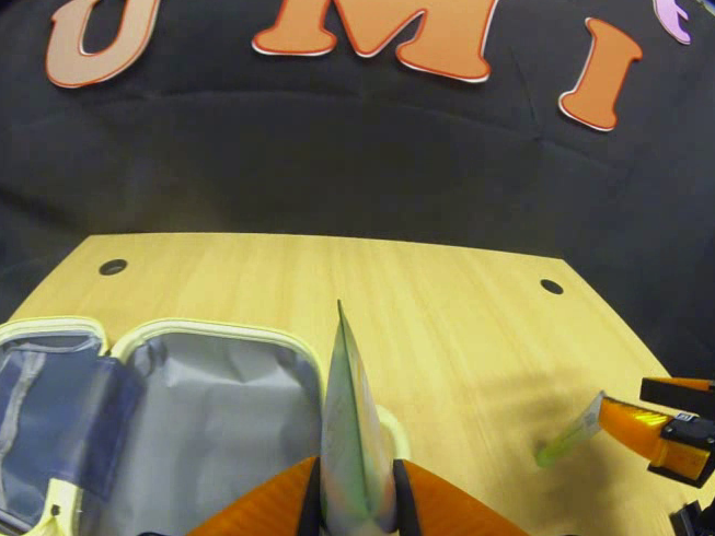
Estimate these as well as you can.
Question: Nearer to camera: the spot at pixel (599, 478), or the spot at pixel (346, 123)? Reply in plain English.
Answer: Between the spot at pixel (599, 478) and the spot at pixel (346, 123), the one closer to the camera is the spot at pixel (599, 478).

Question: does the camera sit more than 80 centimetres from the spot at pixel (238, 121)
Answer: No

Question: How far is the spot at pixel (238, 121) to the spot at pixel (599, 478)? (in centimeters) Reply in plain English.
Answer: Straight-line distance, the spot at pixel (238, 121) to the spot at pixel (599, 478): 77.6 centimetres.

Question: Determine the additional camera distance of the spot at pixel (632, 469) over the spot at pixel (140, 476). (in centimeters) Reply in plain English.
Answer: From the camera, the spot at pixel (632, 469) is more distant than the spot at pixel (140, 476) by 5.3 centimetres.

Question: How far away from the viewer does the spot at pixel (113, 107) sit? (in centimeters) Reply in plain English.
Answer: The spot at pixel (113, 107) sits 43.2 centimetres from the camera.

